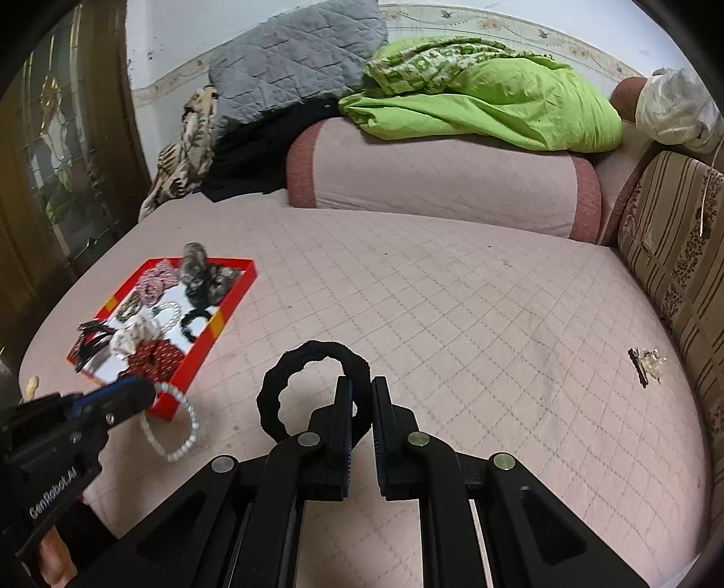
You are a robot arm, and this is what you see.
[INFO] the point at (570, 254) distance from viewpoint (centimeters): 44
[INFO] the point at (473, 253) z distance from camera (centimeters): 44
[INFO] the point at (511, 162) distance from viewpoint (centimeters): 47
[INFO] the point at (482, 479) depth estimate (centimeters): 6
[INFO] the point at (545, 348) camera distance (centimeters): 28
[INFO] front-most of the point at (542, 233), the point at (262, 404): point at (262, 404)
